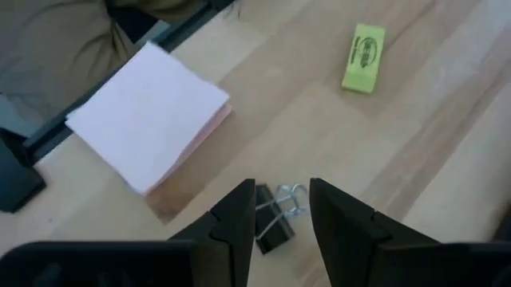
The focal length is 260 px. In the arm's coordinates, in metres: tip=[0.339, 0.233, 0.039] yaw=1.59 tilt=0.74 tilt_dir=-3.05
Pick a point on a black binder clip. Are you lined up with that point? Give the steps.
Black binder clip: at (271, 225)
Going straight down, the gripper lands at: (279, 203)
Offset right in the image ≈ -0.005 m
Offset up in the image ≈ -0.011 m
Image right, in the arm's axes = (cos(yaw), sin(yaw)) = (cos(1.59), sin(1.59)) = (-0.019, 1.000)
Image up, in the arm's axes = (-sin(yaw), cos(yaw)) = (-1.000, -0.019)
Move = offset right × image right + offset up × image up = -0.005 × (-0.019, 1.000) + (-0.011) × (-1.000, -0.019) = (0.011, -0.005) m
Goal = tip + move = (0.339, 0.233) + (0.011, -0.005) = (0.350, 0.228) m
Distance to move = √(0.011² + (-0.005)²) = 0.012 m
Lined up (within 0.02 m)? 0.012 < 0.02, so yes
